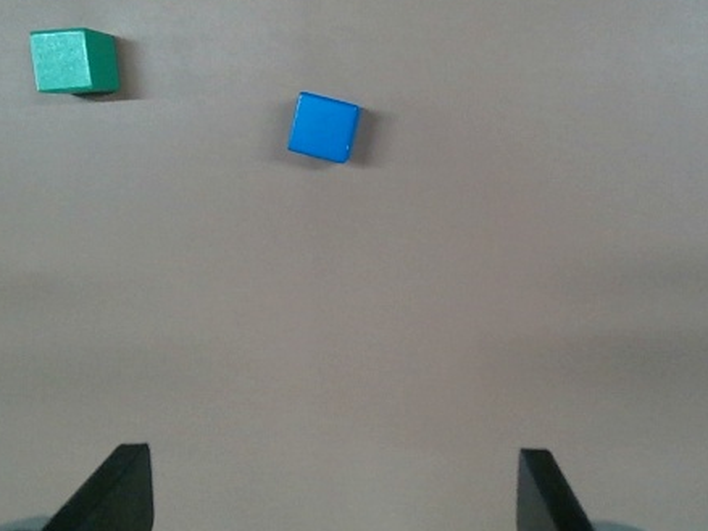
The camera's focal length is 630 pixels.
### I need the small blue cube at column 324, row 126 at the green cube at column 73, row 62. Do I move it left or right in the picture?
left

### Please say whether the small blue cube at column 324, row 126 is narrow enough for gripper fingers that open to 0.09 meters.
yes

